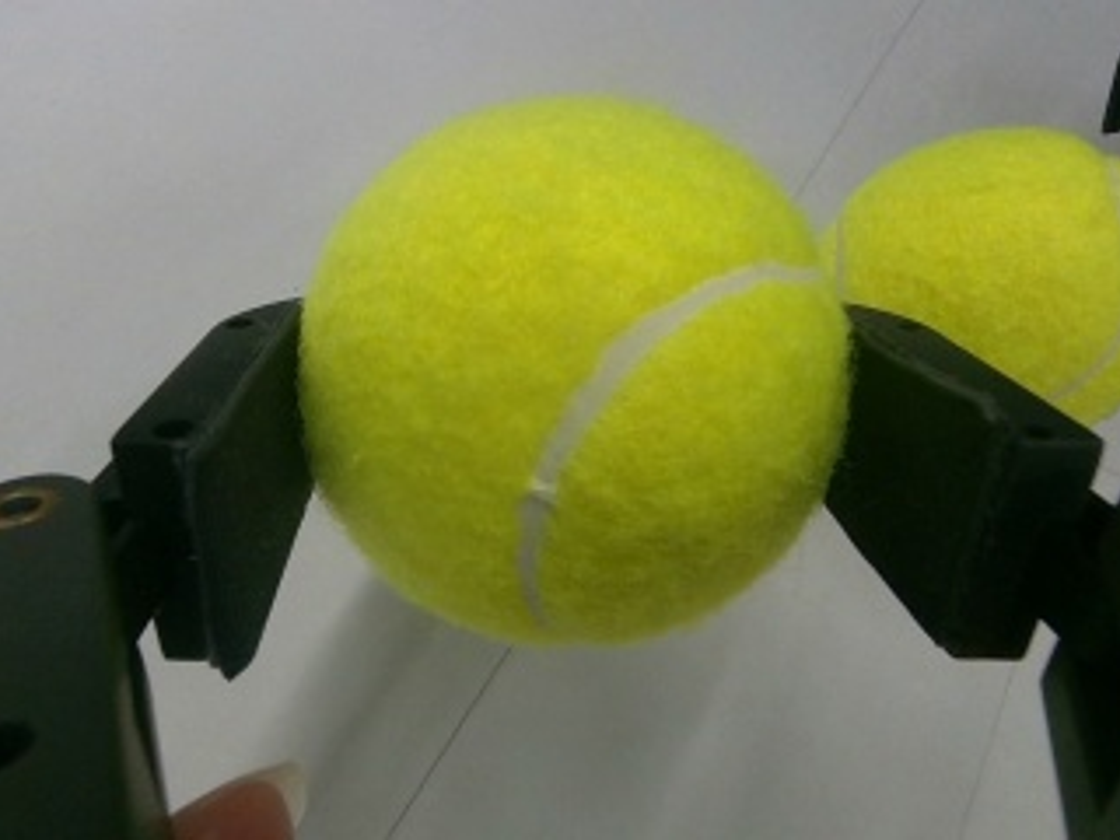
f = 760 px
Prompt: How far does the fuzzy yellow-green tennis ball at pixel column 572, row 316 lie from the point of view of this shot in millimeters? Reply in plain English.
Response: Along the camera's viewing axis, the fuzzy yellow-green tennis ball at pixel column 572, row 316 is 77 millimetres out.

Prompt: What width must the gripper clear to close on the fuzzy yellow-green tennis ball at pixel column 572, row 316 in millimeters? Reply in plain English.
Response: The span of the fuzzy yellow-green tennis ball at pixel column 572, row 316 from edge to edge is 65 millimetres.

